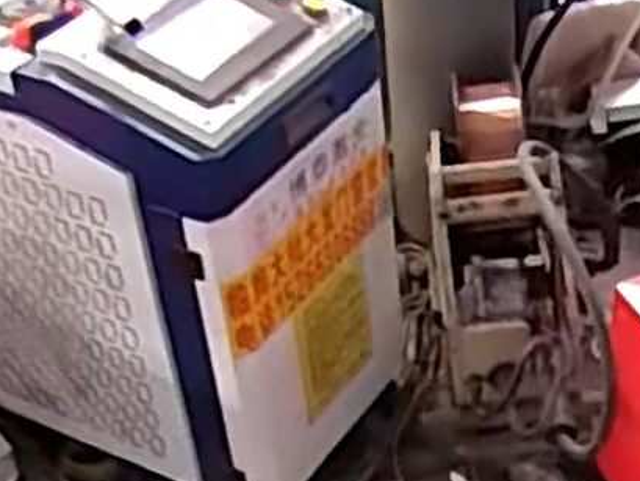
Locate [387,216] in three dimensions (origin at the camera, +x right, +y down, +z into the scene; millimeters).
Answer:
(95, -33, 1684)

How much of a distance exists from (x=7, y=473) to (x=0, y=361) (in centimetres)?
16.2

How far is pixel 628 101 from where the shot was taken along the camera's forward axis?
2.23 metres

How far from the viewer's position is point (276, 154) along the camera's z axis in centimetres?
140.4

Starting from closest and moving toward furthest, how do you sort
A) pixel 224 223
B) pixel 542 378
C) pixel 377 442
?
1. pixel 224 223
2. pixel 542 378
3. pixel 377 442

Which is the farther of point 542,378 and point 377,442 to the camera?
point 377,442

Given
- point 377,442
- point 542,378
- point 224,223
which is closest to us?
point 224,223

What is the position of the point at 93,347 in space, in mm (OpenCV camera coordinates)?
(-289, 136, 1587)

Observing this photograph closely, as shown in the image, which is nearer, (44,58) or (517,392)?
(44,58)

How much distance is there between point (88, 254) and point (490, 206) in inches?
21.30

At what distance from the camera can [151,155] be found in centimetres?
133.6

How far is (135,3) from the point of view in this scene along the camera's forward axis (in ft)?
5.04

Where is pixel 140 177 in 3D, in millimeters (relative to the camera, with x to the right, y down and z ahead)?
(-197, -69, 1358)

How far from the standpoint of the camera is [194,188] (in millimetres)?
1331

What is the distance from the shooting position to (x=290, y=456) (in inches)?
65.27

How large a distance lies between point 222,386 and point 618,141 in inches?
41.37

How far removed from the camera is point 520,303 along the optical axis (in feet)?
5.31

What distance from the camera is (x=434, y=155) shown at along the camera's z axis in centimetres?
182.4

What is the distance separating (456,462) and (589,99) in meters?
0.84

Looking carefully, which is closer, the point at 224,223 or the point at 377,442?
the point at 224,223

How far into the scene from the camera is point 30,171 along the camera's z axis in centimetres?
145.5

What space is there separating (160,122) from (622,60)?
1236 millimetres

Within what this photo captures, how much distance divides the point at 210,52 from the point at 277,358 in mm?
385
